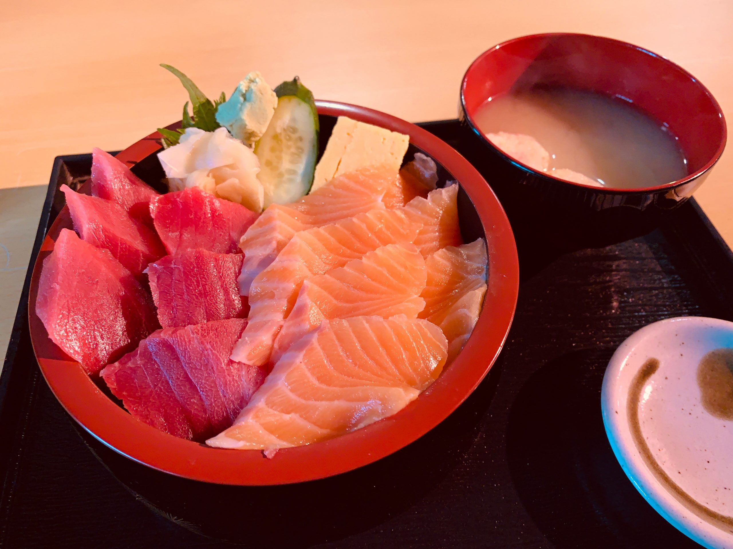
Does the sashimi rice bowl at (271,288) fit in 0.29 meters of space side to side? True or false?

true

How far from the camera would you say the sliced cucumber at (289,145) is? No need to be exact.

25 centimeters

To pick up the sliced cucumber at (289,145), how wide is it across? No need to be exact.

3 centimeters

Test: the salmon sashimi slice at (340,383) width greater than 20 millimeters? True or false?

true

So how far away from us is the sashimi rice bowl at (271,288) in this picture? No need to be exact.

21 centimeters

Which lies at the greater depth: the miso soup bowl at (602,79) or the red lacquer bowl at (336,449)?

the miso soup bowl

